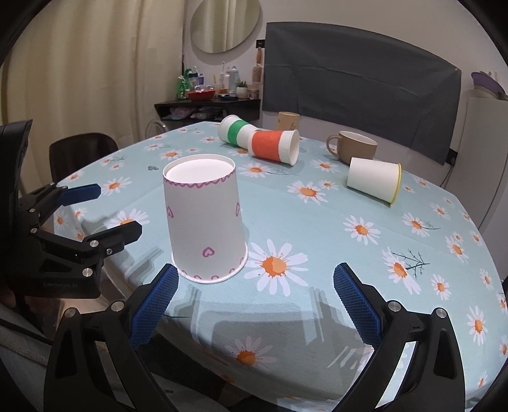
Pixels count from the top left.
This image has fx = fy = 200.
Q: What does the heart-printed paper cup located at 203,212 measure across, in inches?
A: 2.2 inches
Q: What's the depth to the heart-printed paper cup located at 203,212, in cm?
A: 12.5 centimetres
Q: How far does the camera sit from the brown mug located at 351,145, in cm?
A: 37.2 centimetres
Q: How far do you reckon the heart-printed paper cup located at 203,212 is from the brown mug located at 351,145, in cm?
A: 38.0 centimetres
